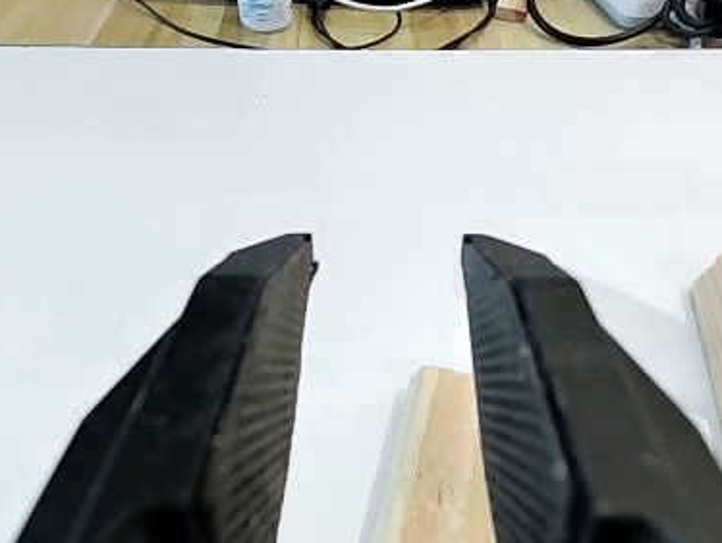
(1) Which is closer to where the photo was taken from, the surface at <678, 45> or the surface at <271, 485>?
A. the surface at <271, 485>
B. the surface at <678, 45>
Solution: A.
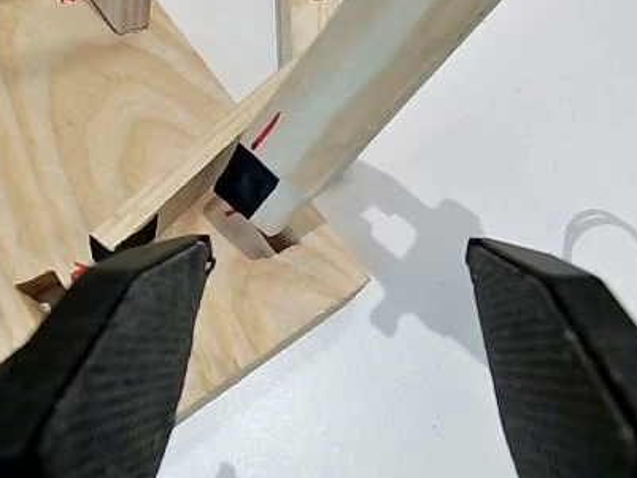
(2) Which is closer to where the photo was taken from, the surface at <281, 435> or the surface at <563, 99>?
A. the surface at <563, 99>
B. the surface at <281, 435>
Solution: B.
